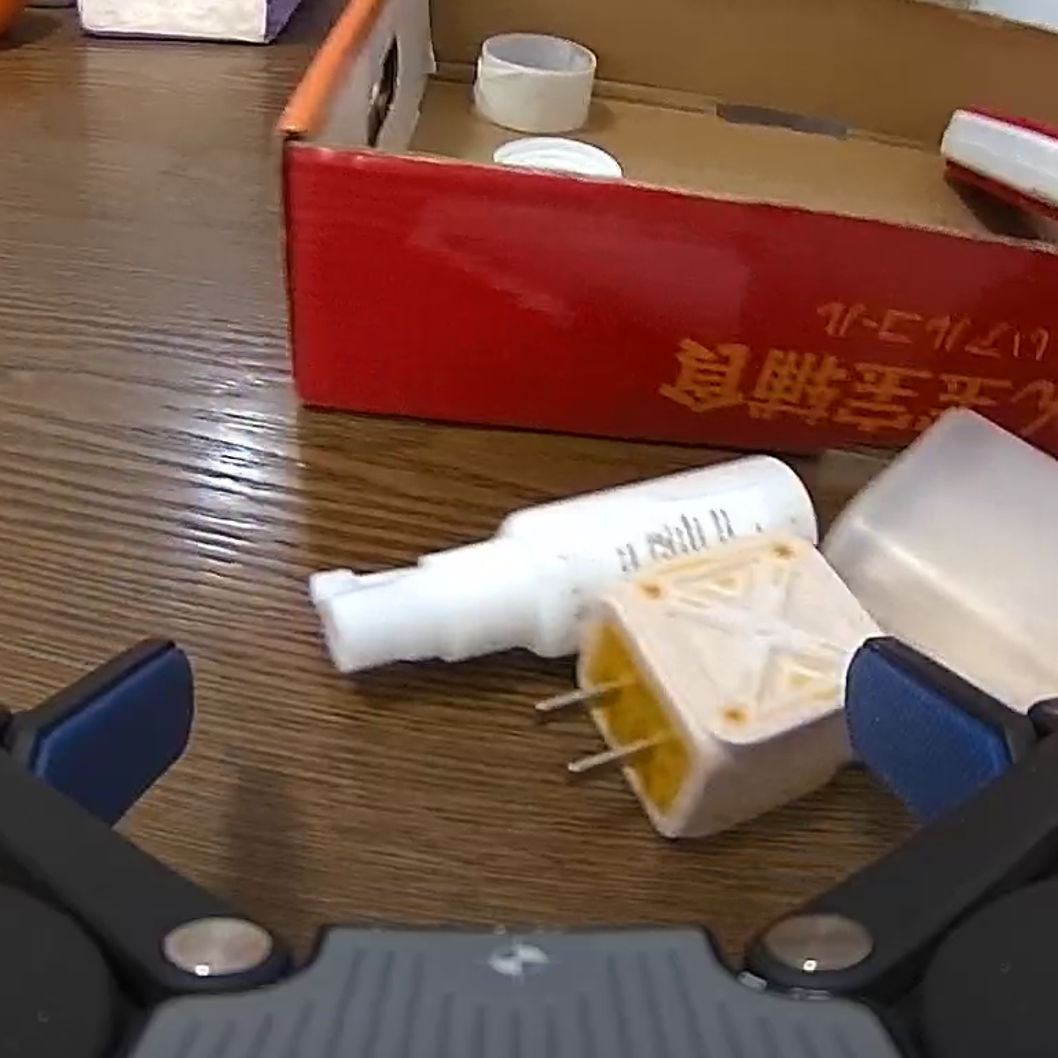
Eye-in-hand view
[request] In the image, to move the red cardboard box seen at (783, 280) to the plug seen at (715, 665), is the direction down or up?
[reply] down
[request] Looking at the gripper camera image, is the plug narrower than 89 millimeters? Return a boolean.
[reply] true
